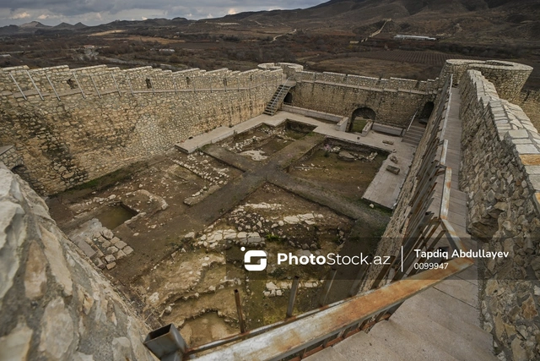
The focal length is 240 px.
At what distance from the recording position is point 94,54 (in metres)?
38.6

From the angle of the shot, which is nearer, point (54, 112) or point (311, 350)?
point (311, 350)

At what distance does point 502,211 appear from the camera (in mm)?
2824

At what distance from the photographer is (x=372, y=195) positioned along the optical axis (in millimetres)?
9273

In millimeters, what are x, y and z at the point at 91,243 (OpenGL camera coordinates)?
(-5176, -1811, -6930)

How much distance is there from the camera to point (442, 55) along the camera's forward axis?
43.2 meters

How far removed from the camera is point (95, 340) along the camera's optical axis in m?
1.27

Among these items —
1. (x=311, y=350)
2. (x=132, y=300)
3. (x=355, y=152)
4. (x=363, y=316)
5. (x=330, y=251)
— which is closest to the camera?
(x=363, y=316)

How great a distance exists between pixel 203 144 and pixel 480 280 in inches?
454

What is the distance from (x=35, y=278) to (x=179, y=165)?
413 inches

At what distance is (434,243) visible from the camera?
2459mm

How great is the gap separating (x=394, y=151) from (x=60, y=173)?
582 inches

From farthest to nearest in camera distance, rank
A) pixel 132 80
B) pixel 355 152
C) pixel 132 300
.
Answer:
pixel 355 152
pixel 132 80
pixel 132 300

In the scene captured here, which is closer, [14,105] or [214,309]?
[214,309]

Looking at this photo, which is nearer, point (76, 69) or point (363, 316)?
point (363, 316)

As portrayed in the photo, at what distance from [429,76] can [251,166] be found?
1177 inches

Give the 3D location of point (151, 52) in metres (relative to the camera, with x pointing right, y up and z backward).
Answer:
(-20.93, 22.50, -42.19)

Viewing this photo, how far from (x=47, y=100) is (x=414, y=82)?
679 inches

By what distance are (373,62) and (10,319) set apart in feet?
153

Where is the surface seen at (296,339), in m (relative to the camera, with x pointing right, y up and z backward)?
(0.16, -0.97, -1.47)

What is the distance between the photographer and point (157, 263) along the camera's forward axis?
660 centimetres

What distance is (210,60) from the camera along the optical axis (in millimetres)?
36500

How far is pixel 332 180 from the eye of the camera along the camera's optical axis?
10758mm
